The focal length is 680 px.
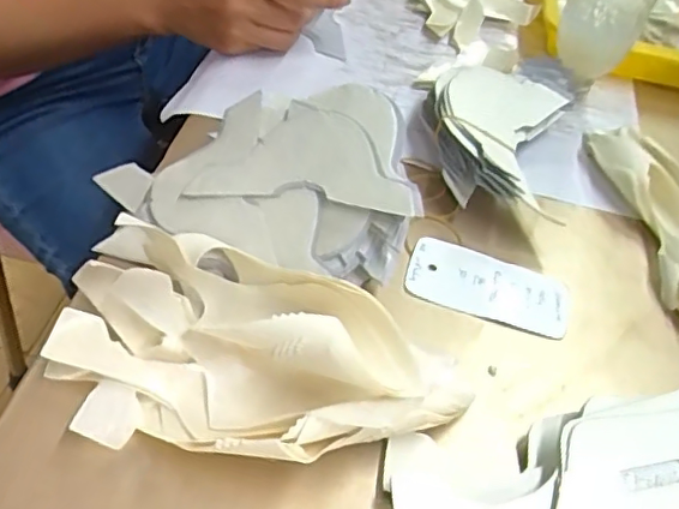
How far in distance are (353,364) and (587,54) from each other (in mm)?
343

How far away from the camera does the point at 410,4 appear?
0.633 metres

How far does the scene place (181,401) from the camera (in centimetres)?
34.5

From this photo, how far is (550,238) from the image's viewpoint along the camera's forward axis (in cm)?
47.0

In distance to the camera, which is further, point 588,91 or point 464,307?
point 588,91

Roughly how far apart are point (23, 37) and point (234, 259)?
33.9 centimetres

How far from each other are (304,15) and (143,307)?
29.1cm

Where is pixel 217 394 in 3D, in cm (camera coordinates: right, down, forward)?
(-6.3, 7.2, 34.9)

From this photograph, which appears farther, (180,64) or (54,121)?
(180,64)

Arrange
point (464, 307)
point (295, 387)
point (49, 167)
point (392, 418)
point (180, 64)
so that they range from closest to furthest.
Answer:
1. point (392, 418)
2. point (295, 387)
3. point (464, 307)
4. point (49, 167)
5. point (180, 64)

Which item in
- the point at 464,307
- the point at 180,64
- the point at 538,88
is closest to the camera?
the point at 464,307

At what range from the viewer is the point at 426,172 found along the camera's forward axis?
1.606 feet

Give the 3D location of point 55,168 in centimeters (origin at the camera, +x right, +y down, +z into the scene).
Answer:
(-28.6, -8.7, 68.4)

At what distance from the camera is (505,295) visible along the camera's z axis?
424 mm

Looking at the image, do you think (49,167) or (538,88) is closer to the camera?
(538,88)

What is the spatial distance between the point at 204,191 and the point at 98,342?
116mm

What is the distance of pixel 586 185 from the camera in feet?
1.661

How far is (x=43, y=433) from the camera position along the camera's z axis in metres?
0.335

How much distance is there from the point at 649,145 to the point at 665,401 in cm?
21.6

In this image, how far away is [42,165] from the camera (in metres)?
0.683

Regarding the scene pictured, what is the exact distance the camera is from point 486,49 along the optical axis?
0.601 metres

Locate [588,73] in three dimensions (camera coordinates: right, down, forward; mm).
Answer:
(199, -145, 544)

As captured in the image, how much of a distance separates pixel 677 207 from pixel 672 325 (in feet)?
0.304
